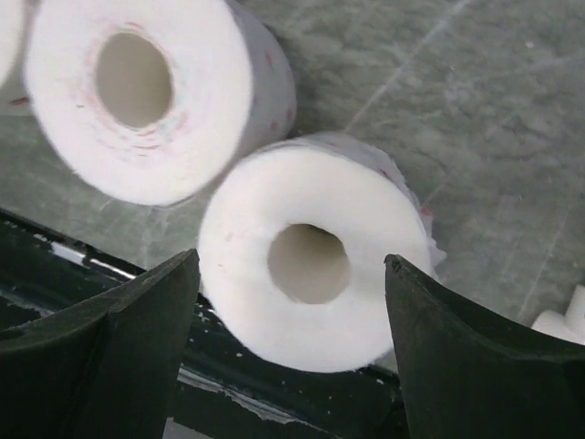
If you packed items into a bag while scanning the picture left to right, would the plain white roll at 161,84 go in after the white paper roll at 315,211? no
In a NumPy image array indexed as img[row, col] with row 0 at the top, is the row index of the white paper roll at 315,211 smaller than that of the plain white roll at 161,84? no
Seen from the camera, in which direction would pushing the plain white roll at 161,84 sideways first bring it nearer to the white paper roll at 315,211: right or left? right
Suppose the photo is turned upside down. Does the plain white roll at 161,84 end up nearer the top than the white paper roll at 315,211? no
